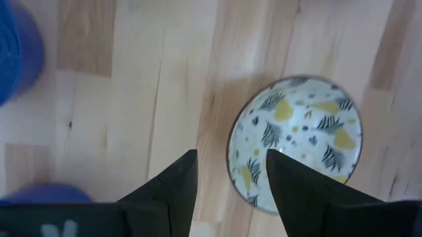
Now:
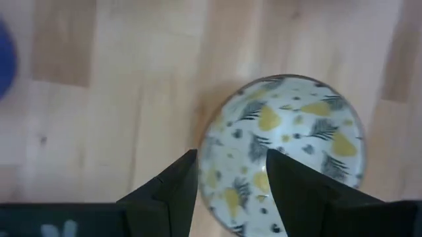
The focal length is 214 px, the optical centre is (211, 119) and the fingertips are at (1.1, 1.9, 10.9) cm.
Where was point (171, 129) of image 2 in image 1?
[184, 116]
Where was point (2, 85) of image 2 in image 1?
[33, 73]
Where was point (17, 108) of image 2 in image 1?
[46, 95]
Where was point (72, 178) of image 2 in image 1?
[97, 157]
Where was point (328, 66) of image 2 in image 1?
[326, 58]
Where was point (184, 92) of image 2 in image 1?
[196, 83]
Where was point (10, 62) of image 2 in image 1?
[39, 52]
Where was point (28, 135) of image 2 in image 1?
[56, 119]
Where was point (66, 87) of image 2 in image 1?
[90, 76]
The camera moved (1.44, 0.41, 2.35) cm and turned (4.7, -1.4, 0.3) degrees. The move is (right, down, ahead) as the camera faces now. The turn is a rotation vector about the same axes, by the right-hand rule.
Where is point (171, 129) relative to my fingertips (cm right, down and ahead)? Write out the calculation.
Same point in image 1: (184, 116)
Lens distortion: small
Corrected for the turn = (184, 116) rotated by (-4.7, 1.4, -0.3) degrees = (189, 134)
Shift in x = 189 - 171 = 18 px
Pixels from centre = 189 - 211 = -22 px
Depth = (focal length × move right - pixels from centre × move ahead) / shift = (214 × 1.44 - (-22) × 2.35) / 18 = (308.16 - (-51.7)) / 18 = 359.86 / 18 = 20.0 cm
Right of the camera = (x - centre x) × depth / focal length = (171 - 211) × 20.0 / 214 = -3.7 cm
Down from the camera = (y - centre y) × depth / focal length = (129 - 119) × 20.0 / 214 = 0.9 cm
From the fingertips = (right, down, depth) - fingertips = (-3.7, 0.9, 20.0) - (1.1, 1.9, 10.9) = (-4.8, -1.0, 9.1) cm
If I closed now, would that point be between the fingertips? no
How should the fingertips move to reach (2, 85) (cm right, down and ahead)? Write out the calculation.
Same point in image 1: (33, 73)
Lens distortion: small
Corrected for the turn = (33, 73) rotated by (-4.7, 1.4, -0.3) degrees = (44, 93)
Shift in x = 44 - 2 = 42 px
Pixels from centre = 44 - 211 = -167 px
Depth = (focal length × move right - pixels from centre × move ahead) / shift = (214 × 1.44 - (-167) × 2.35) / 42 = (308.16 - (-392.45)) / 42 = 700.61 / 42 = 16.7 cm
Right of the camera ≈ -16.5 cm
Down from the camera ≈ -2.7 cm
From the fingertips = (right, down, depth) - fingertips = (-16.5, -2.7, 16.7) - (1.1, 1.9, 10.9) = (-17.6, -4.6, 5.8) cm
If I closed now, would that point be between the fingertips? no
